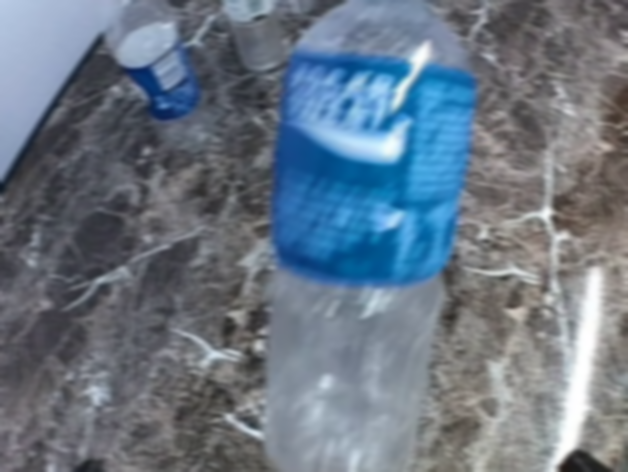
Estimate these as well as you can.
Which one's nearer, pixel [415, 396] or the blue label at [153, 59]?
Pixel [415, 396].
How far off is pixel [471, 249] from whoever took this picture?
About 46.0 cm.
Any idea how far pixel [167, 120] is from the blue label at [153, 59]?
About 8.0 cm.
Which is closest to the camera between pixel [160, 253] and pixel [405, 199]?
Pixel [405, 199].
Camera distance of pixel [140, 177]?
About 54.1 cm.
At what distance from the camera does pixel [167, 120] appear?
About 48.5 cm.
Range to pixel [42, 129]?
About 61.2 cm.
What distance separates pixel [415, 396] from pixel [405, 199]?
About 7.3 cm.
